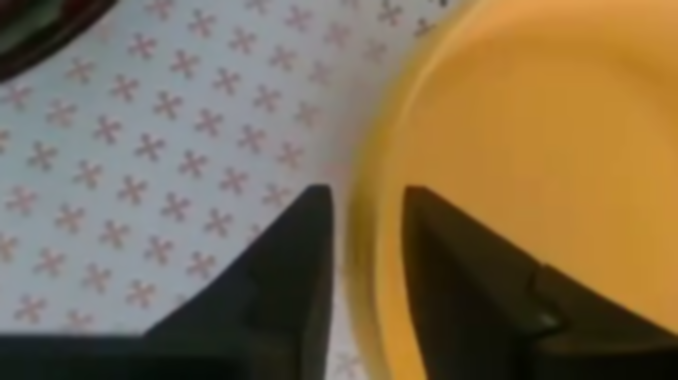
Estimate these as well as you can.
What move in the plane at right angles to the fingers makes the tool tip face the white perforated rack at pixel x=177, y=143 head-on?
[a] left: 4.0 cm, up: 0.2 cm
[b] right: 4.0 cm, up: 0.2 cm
a
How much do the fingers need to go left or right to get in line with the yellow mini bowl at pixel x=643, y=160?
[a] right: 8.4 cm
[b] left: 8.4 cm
a
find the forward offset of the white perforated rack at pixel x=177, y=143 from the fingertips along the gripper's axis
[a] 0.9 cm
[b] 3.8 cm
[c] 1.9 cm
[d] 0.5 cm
b
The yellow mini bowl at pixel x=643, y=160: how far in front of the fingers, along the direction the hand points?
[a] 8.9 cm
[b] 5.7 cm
b
